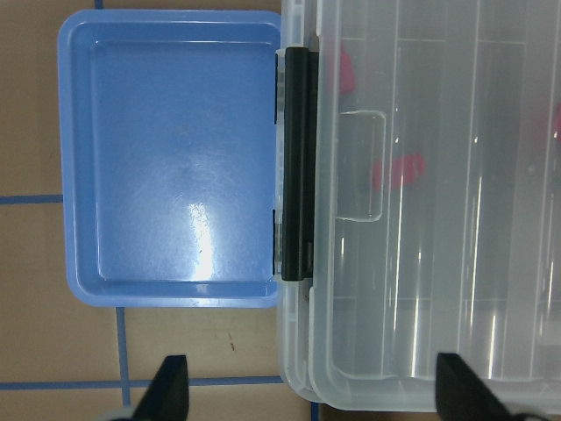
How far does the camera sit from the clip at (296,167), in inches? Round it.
12 inches from the camera.
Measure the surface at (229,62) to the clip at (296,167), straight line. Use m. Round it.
That's roughly 0.22 metres.
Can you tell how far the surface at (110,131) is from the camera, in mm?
Maybe 479 millimetres.
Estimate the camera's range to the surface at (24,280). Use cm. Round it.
About 50 centimetres.
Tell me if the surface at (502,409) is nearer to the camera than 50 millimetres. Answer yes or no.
no
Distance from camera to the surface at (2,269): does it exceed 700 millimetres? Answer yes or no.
no
